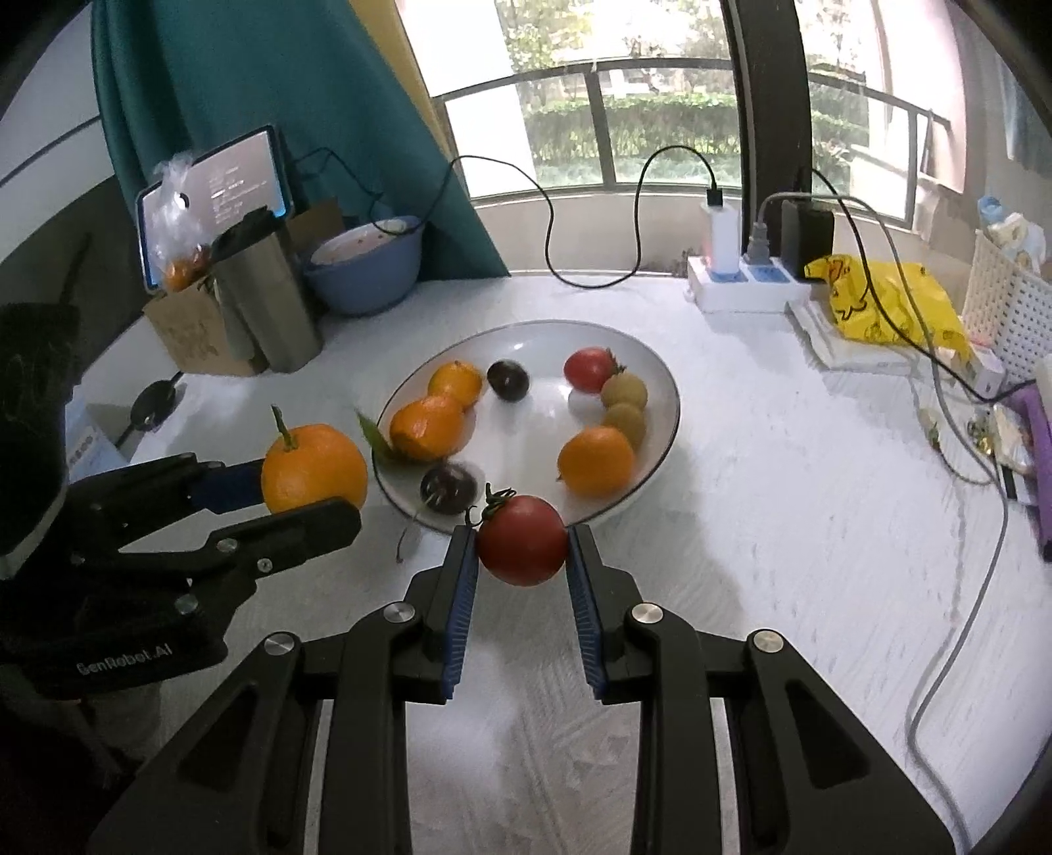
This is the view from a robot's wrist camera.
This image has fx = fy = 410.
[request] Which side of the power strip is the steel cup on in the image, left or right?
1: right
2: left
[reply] 2
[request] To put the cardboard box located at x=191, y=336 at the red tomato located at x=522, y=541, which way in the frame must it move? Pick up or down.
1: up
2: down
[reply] 2
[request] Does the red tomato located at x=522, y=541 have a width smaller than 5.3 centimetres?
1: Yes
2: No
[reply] 1
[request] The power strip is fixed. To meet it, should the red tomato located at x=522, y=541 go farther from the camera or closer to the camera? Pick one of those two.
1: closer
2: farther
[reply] 2
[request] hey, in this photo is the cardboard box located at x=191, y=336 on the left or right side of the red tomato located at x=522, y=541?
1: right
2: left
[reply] 2
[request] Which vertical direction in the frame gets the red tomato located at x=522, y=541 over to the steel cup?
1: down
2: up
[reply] 2
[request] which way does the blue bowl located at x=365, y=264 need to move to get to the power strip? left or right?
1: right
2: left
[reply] 1
